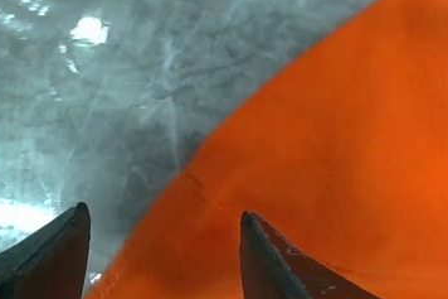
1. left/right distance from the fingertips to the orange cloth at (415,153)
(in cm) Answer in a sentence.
The left/right gap between the gripper fingers and the orange cloth at (415,153) measures 9.1 cm to the right.
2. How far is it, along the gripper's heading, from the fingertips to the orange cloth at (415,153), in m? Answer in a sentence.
Looking down the gripper's axis, the fingertips are behind the orange cloth at (415,153) by 0.037 m.
